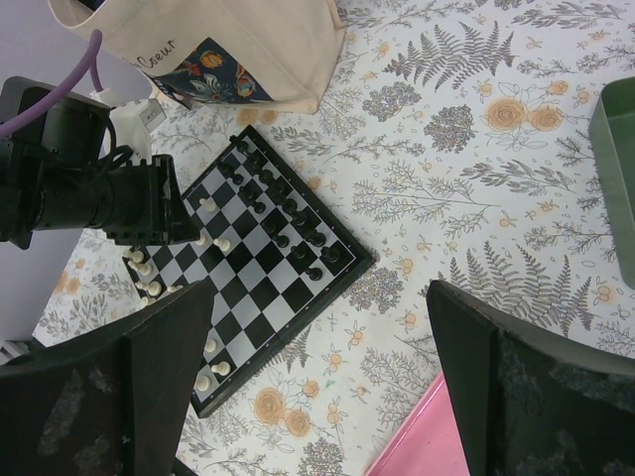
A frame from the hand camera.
[request] To reach the cream-white pawn located at (208,203), which is stationary, would the green tray located at (613,180) move closer to the camera or farther from the camera?
[reply] Farther
[request] Which lateral direction should the end effector move to line up with the board located at (268,299)?
[reply] Left
[request] Looking at this image, would you say the gripper sits to the right of the green tray located at (613,180)? Yes or no?
[reply] No
[request] To back the gripper away from the white pawn located at (223,367) along the image's horizontal axis, should it move left or right?
[reply] Right
